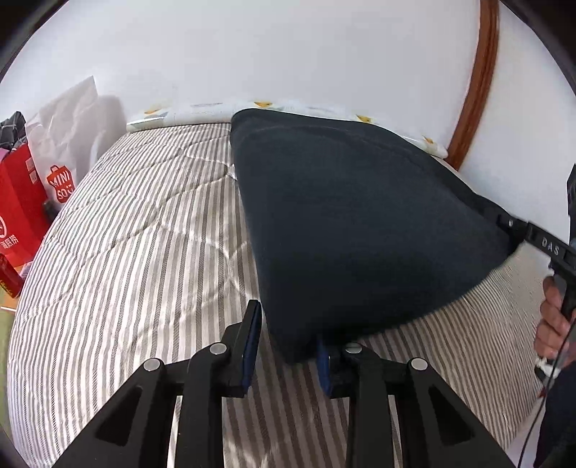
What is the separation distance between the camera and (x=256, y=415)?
100mm

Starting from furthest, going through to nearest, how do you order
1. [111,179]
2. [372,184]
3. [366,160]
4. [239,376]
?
[111,179], [366,160], [372,184], [239,376]

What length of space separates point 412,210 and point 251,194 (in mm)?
118

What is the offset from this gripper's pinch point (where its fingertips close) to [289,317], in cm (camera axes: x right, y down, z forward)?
(0.3, -0.2, -2.7)

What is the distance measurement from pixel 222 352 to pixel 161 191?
220 mm

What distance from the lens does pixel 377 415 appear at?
4.4 centimetres

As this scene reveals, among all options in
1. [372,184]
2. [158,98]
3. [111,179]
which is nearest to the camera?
[372,184]

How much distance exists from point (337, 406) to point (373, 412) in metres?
0.08

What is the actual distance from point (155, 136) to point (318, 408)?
473 millimetres

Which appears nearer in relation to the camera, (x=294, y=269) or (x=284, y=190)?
(x=294, y=269)

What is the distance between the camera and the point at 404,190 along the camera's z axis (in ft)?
0.51

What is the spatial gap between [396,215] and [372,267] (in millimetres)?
49

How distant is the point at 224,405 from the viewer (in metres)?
0.10

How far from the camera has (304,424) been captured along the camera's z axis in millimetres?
99

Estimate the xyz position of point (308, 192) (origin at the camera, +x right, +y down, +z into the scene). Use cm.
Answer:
(1.6, -3.9, 14.5)

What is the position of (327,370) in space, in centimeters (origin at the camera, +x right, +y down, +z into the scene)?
(1.5, 4.4, 7.1)

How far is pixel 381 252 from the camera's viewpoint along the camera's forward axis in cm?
11.7

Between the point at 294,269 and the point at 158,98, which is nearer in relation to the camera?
the point at 294,269

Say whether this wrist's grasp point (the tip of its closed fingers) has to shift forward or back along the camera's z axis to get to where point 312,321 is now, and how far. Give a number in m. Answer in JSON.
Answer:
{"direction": "back", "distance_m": 0.030}

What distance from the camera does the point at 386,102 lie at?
0.45 meters

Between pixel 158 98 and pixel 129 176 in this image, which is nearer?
pixel 129 176

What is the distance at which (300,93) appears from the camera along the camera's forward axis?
1.360 ft

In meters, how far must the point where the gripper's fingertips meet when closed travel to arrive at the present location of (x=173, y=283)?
0.09

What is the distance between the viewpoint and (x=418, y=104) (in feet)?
1.49

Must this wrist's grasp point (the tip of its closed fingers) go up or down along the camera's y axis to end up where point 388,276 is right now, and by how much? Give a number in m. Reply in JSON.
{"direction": "up", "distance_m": 0.020}

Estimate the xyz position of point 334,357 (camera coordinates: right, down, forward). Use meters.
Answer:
(0.019, 0.041, 0.076)
